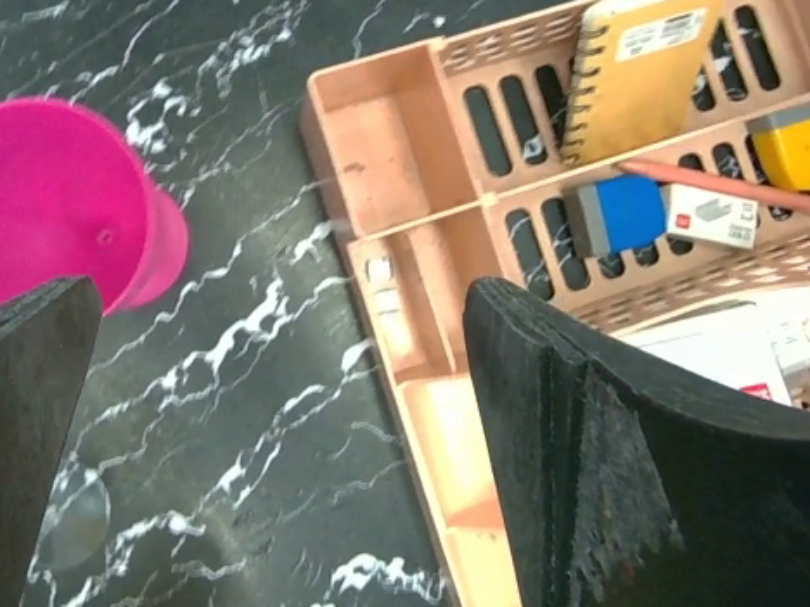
Q: In a NumPy image array indexed as img[row, col] with row 0 at the top, is the row index of the blue eraser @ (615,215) smaller than that of the yellow spiral notebook?
A: No.
Q: Moving your eyes downward from the top of the picture, which do you hit first: the blue eraser or the yellow spiral notebook?
A: The yellow spiral notebook.
Q: With the least rotation, the arm should get the blue eraser off the edge of the image. Should the camera yaw right or left?
A: Left.
